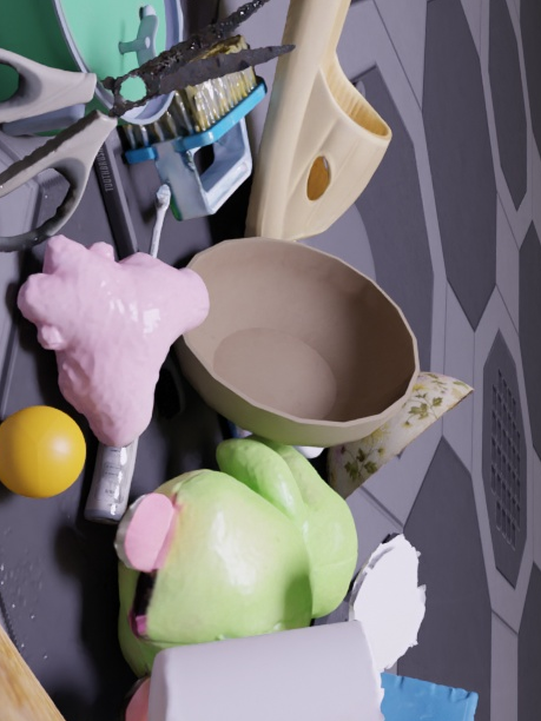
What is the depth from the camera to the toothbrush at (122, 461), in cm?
56.5
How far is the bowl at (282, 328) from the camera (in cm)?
65.0
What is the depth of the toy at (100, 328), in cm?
51.9
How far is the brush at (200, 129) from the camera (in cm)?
64.4
